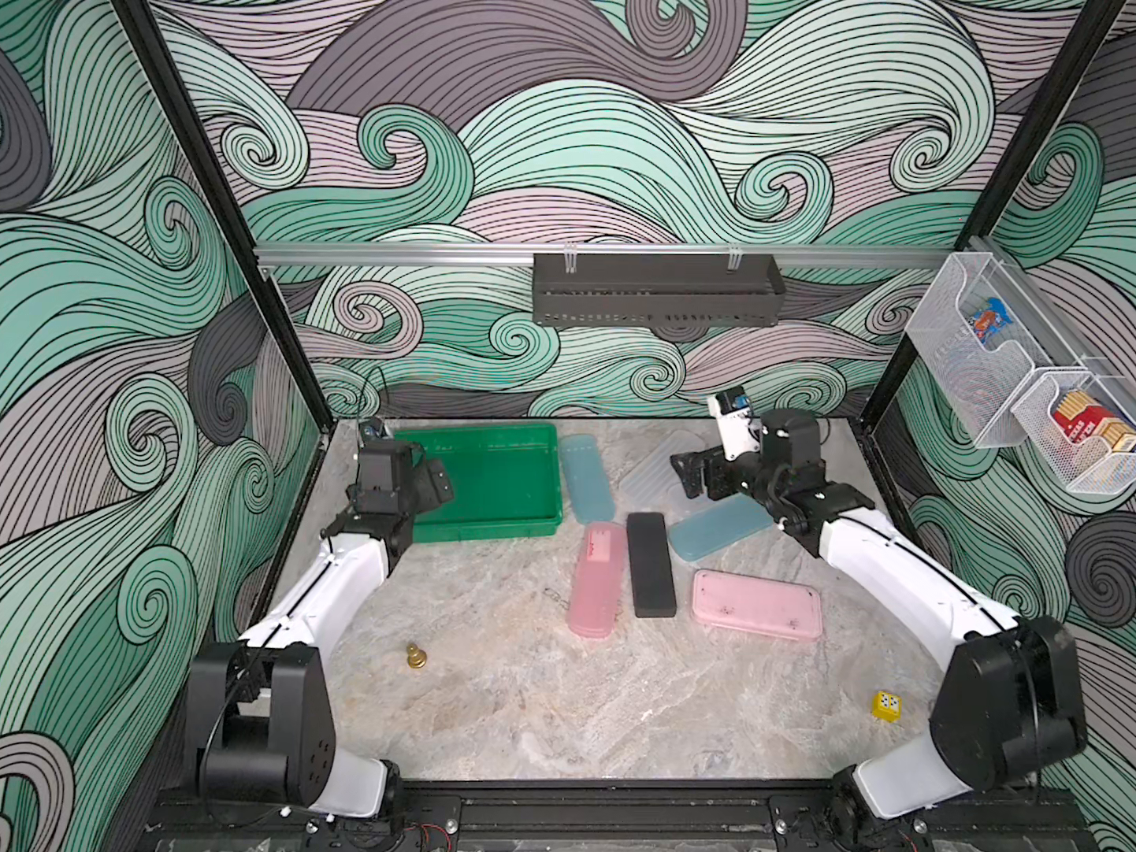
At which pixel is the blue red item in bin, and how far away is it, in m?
(984, 321), 0.857 m
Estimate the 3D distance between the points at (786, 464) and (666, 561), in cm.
38.6
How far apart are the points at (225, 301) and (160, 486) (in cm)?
33.4
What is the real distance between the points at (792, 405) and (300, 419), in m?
1.051
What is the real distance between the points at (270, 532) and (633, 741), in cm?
74.7
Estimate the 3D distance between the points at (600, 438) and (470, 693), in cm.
56.8
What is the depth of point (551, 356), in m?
1.163
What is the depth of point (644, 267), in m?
0.967
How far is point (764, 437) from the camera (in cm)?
67.8
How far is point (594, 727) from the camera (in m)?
0.837
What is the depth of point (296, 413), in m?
1.167
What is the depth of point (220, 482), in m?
0.916
